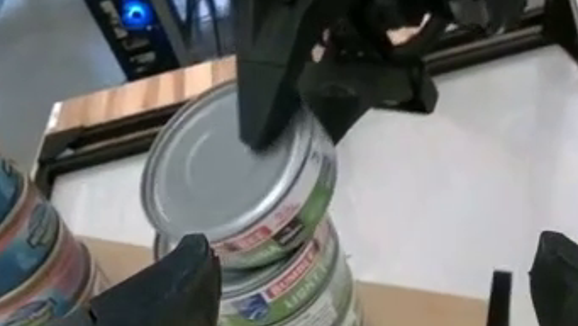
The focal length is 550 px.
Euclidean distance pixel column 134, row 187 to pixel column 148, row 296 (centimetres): 66.8
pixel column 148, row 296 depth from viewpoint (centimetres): 7.8
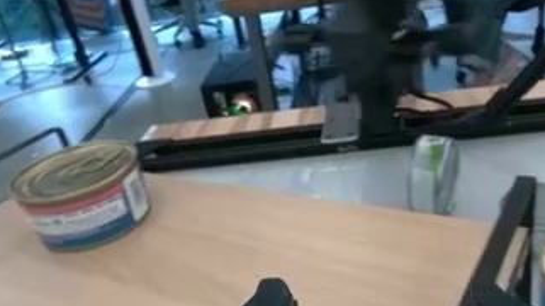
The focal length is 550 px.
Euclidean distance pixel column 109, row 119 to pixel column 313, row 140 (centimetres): 267.2
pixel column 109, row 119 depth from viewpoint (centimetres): 326.1
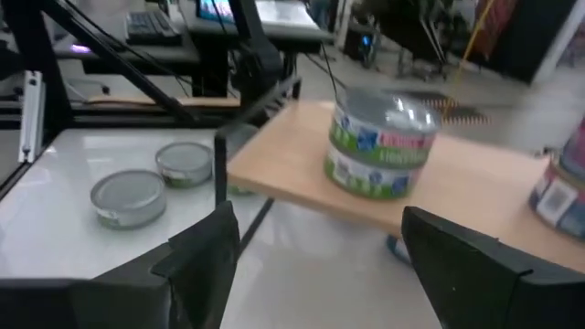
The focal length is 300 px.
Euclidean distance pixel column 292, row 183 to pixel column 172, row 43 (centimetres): 84.2
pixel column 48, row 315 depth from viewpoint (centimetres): 3.5
